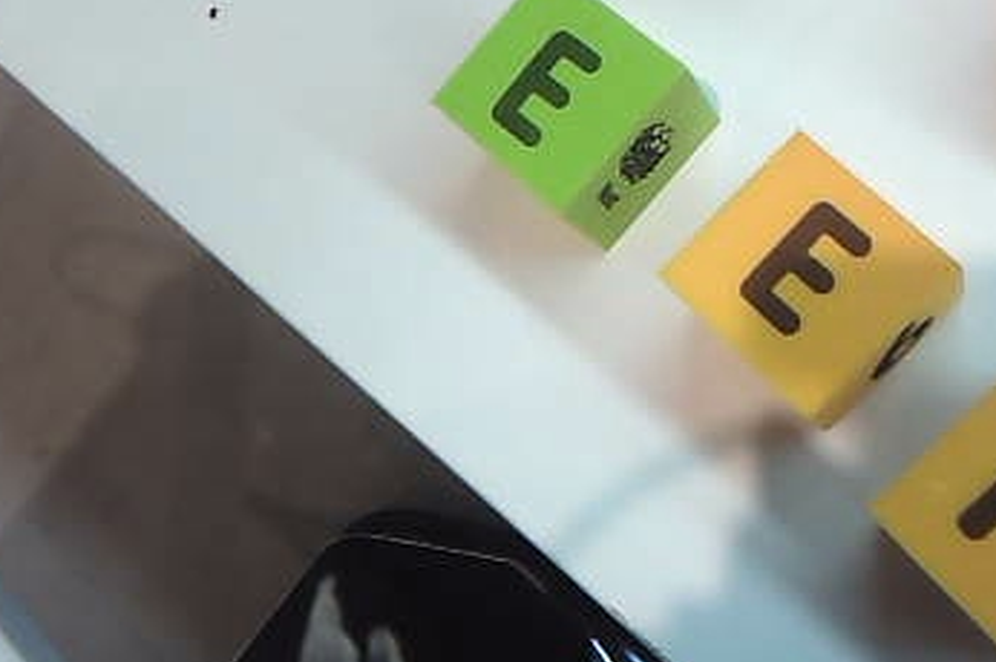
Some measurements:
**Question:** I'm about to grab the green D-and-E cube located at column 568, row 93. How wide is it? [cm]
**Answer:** 6.6

